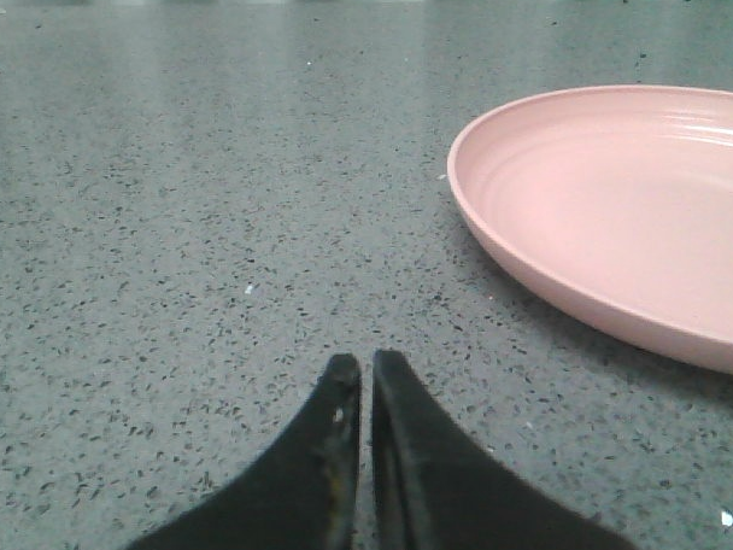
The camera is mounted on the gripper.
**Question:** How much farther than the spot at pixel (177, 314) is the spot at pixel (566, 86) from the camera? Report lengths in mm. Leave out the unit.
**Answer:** 192

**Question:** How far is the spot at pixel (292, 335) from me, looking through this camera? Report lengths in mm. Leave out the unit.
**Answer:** 195

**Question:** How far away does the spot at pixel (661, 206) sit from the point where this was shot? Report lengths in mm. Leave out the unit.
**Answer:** 256

